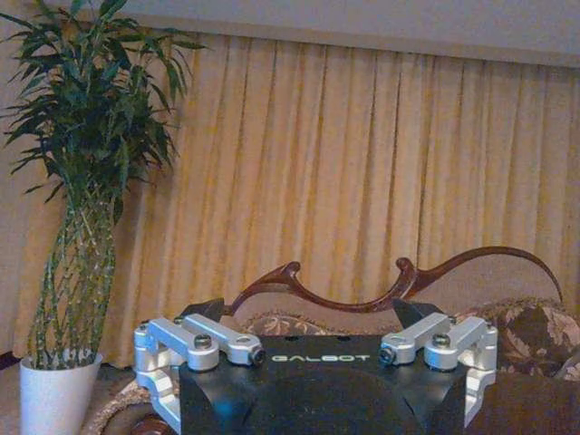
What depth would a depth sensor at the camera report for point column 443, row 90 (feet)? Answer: 7.9
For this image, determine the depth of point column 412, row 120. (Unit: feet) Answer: 7.7
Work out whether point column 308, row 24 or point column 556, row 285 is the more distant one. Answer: point column 308, row 24
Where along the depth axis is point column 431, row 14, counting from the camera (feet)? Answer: 6.2
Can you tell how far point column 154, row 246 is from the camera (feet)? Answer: 7.7
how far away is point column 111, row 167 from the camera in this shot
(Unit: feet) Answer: 5.6
